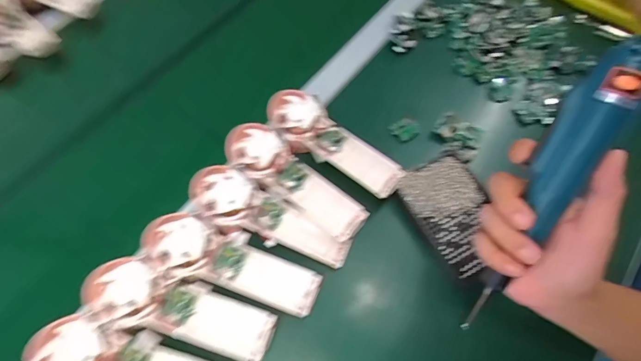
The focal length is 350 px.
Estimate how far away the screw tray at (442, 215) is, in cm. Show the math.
Edges: (408, 171), (481, 271)
Real size ≈ 14.0 cm
Apparent size = √((481 - 408)² + (271 - 171)²) = 124 px
Distance from the camera = focal length × real size / apparent size = 350 × 14.0 / 124 = 39.5 cm
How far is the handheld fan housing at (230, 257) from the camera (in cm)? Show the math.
Edges: (142, 231), (318, 293)
Real size ≈ 19.1 cm
Apparent size = √((318 - 142)² + (293 - 231)²) = 187 px
Distance from the camera = focal length × real size / apparent size = 350 × 19.1 / 187 = 35.7 cm
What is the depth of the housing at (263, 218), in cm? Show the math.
Edges: (193, 175), (340, 268)
Real size ≈ 18.8 cm
Apparent size = √((340 - 193)² + (268 - 175)²) = 174 px
Distance from the camera = focal length × real size / apparent size = 350 × 18.8 / 174 = 37.8 cm
